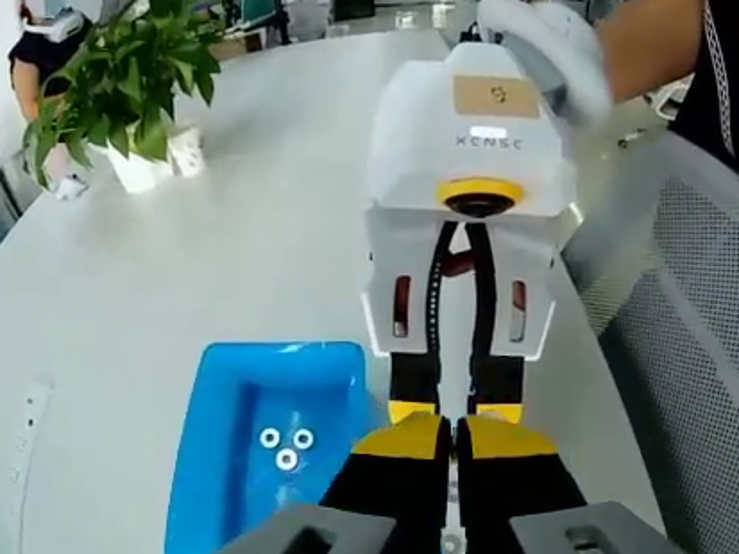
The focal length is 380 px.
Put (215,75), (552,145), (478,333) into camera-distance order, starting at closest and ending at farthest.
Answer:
(552,145) → (478,333) → (215,75)

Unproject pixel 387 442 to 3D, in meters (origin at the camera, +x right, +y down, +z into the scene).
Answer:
(0.003, 0.043, 0.092)

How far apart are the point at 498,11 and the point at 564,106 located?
4.0 cm

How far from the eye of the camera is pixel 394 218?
16.0 centimetres

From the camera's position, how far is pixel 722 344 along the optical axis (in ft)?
0.569

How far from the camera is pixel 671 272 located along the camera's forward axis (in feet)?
0.765

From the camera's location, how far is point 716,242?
18.7 centimetres

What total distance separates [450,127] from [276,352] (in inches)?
7.89

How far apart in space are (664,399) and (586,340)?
86mm

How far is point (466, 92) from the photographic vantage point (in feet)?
0.317

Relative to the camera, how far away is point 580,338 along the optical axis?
0.269 metres

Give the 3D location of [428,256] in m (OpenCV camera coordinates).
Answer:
(0.025, -0.009, 0.160)

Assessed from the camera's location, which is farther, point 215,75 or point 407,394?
point 215,75

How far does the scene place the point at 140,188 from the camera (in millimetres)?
580

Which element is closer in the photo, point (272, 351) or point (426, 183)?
point (426, 183)

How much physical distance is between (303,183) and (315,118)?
0.798 ft

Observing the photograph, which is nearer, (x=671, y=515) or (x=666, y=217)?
(x=671, y=515)

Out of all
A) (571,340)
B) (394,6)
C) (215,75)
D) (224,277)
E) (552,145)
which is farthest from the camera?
(394,6)

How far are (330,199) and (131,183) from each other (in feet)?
1.358

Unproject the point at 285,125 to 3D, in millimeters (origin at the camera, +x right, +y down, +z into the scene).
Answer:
(-171, -281, 668)

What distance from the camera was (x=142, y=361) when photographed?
1.052 ft

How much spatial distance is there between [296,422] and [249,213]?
294mm

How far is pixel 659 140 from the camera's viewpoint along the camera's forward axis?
22.5cm
